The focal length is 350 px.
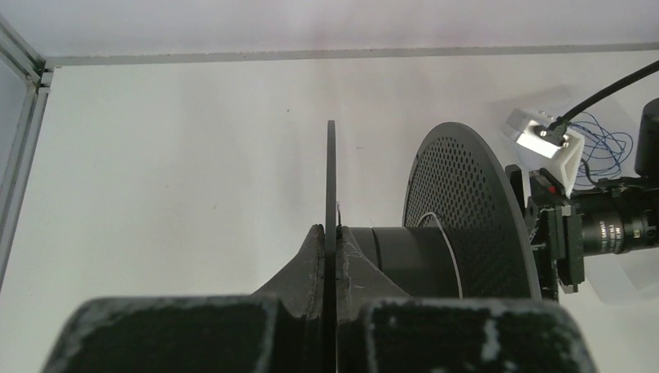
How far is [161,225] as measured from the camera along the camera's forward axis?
0.455m

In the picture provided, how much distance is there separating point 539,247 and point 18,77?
73.4cm

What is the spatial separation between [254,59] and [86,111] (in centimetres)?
26.4

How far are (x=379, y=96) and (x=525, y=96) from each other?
26.0 cm

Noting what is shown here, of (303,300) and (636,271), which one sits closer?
(303,300)

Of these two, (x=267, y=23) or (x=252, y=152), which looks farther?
(x=267, y=23)

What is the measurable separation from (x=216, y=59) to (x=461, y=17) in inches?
16.48

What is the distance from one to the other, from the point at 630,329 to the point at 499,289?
1.583 ft

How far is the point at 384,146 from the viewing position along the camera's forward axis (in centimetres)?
53.4

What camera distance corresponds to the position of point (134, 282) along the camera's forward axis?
42.3cm

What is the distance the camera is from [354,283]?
85 mm

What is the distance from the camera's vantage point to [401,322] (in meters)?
0.032

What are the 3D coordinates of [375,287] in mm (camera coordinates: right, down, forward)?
(11, 24, 82)

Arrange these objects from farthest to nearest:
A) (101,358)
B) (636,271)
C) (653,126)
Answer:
(636,271), (653,126), (101,358)

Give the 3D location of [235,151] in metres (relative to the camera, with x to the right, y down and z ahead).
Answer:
(-0.135, -0.051, 0.509)

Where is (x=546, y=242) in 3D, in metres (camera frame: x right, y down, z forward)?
(0.174, 0.045, 0.275)

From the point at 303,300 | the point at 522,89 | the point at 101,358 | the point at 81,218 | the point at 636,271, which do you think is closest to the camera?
the point at 101,358

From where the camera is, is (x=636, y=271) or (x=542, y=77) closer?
(x=636, y=271)

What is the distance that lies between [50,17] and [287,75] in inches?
13.42

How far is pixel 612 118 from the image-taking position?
0.592 m

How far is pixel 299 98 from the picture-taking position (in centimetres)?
55.8

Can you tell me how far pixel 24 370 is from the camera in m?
0.377

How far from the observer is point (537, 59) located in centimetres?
64.0
